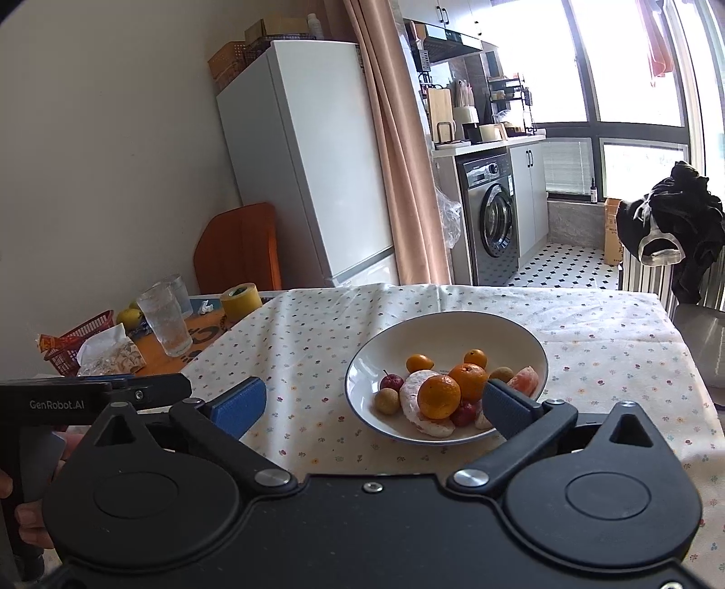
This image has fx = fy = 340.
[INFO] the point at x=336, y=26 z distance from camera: 107 cm
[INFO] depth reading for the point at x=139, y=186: 108 cm
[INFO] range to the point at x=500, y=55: 218 cm
